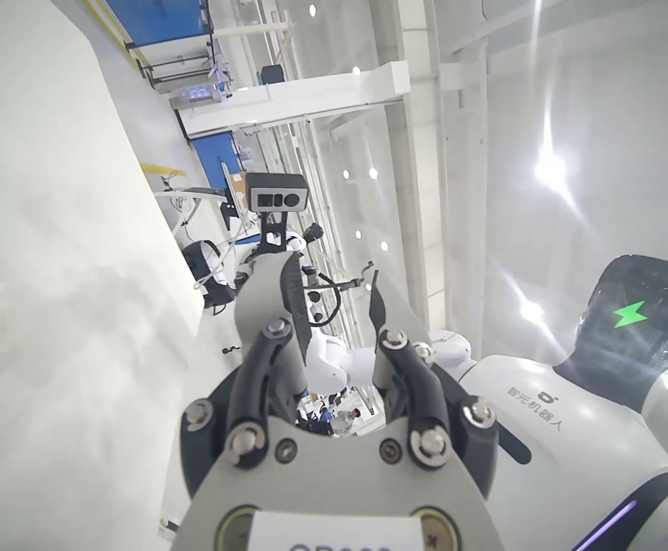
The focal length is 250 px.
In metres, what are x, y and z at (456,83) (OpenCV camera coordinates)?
(2.132, -3.516, 4.385)

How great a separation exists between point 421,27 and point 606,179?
402.6 cm

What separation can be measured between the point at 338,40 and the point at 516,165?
190.75 inches

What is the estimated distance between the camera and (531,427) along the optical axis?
0.303 metres

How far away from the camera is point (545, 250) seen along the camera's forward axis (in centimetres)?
387.9

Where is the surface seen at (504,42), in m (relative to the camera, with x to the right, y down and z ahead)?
(2.556, -3.647, 3.539)

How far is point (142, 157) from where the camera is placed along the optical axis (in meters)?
2.326

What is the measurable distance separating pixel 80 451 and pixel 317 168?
684.0 centimetres

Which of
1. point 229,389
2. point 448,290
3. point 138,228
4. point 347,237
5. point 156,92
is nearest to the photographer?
point 229,389

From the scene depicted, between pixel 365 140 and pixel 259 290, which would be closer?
pixel 259 290

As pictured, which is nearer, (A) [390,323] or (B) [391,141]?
(A) [390,323]

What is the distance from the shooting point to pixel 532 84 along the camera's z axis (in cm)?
341.8

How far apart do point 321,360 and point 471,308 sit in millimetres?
5996

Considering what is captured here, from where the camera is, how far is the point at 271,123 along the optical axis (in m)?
5.126

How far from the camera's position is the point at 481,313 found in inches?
213.50

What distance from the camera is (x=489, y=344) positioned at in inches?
214.55

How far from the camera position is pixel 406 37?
4311mm

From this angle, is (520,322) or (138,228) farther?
(520,322)

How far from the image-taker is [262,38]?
5.585m

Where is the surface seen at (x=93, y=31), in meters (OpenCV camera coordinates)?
(-2.226, -2.202, 1.926)

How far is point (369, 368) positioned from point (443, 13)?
6.106m

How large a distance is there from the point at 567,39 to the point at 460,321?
17.389 feet

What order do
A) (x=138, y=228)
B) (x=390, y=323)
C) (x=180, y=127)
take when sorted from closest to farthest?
(x=390, y=323), (x=138, y=228), (x=180, y=127)
